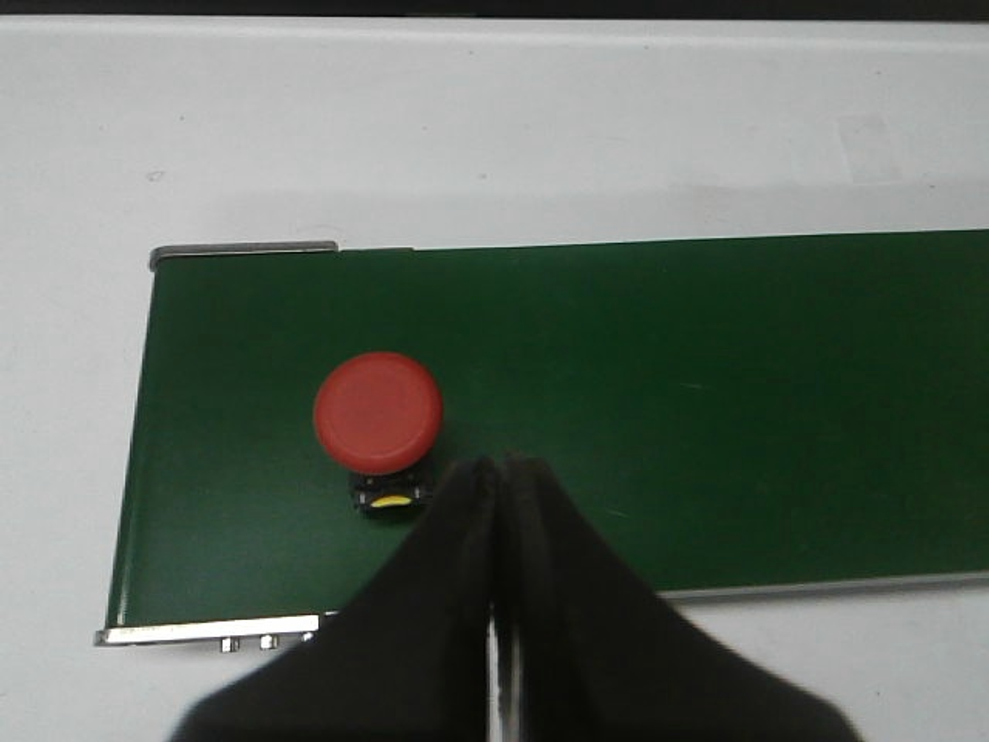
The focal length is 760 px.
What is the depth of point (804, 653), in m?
0.34
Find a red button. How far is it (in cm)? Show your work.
Location: (379, 402)
Edges: (314, 413), (441, 413)
Apparent size = 441 − 314 = 127 px
Physical size ≈ 4.0 cm
Depth = focal length × physical size / apparent size = 760 × 4.0 / 127 = 23.9 cm
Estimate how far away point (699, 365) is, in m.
0.31
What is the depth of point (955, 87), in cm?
46.8
